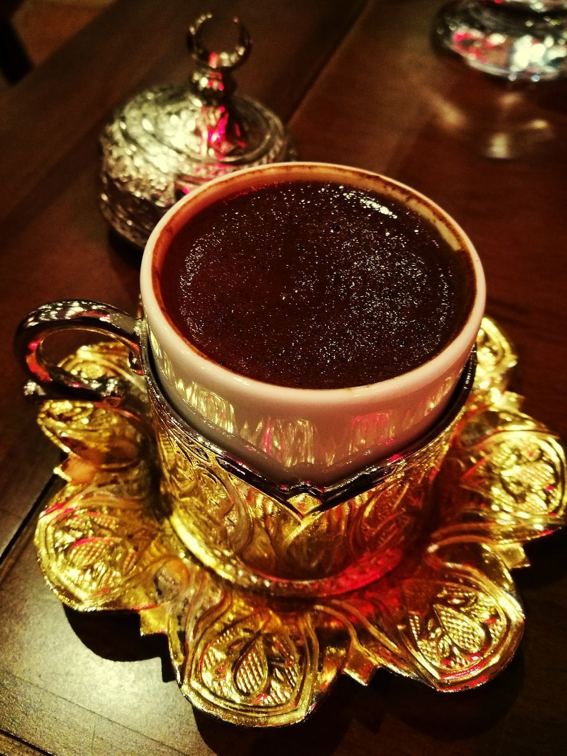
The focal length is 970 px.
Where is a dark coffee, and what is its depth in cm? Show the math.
Pixel: (315, 285)
Endpoints: (158, 274), (473, 296)
Size in the image = sqrt((473 - 158)^2 + (296 - 274)^2) = 316 px
True size: about 5.9 cm
Depth = focal length * true size / size in the image = 970 * 5.9 / 316 = 18.1 cm
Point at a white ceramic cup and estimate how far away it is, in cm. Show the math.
Pixel: (289, 410)
Endpoints: (140, 277), (431, 426)
Size in the image = sqrt((431 - 140)^2 + (426 - 277)^2) = 327 px
True size: about 5.7 cm
Depth = focal length * true size / size in the image = 970 * 5.7 / 327 = 16.9 cm
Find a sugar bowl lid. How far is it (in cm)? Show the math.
Pixel: (185, 137)
Endpoints: (104, 215), (251, 45)
Size in the image = sqrt((251 - 104)^2 + (215 - 45)^2) = 225 px
True size: about 5.8 cm
Depth = focal length * true size / size in the image = 970 * 5.8 / 225 = 25.0 cm
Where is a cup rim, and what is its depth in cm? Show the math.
Pixel: (312, 394)
Endpoints: (143, 267), (478, 321)
Size in the image = sqrt((478 - 143)^2 + (321 - 267)^2) = 339 px
True size: about 5.9 cm
Depth = focal length * true size / size in the image = 970 * 5.9 / 339 = 16.9 cm
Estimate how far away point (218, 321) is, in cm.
17.6
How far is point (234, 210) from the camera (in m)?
0.19
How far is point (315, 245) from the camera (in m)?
0.19
